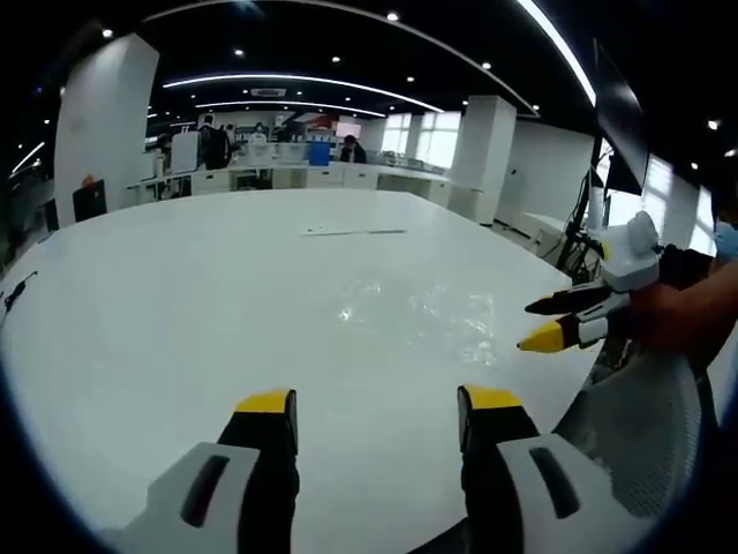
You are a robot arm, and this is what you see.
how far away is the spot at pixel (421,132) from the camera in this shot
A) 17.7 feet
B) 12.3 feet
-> A) 17.7 feet
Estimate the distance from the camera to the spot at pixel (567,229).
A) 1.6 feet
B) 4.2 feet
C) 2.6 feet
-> C) 2.6 feet
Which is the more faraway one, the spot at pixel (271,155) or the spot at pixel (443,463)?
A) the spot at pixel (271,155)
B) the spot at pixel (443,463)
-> A) the spot at pixel (271,155)
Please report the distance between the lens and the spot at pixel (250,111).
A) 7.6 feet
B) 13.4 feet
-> B) 13.4 feet
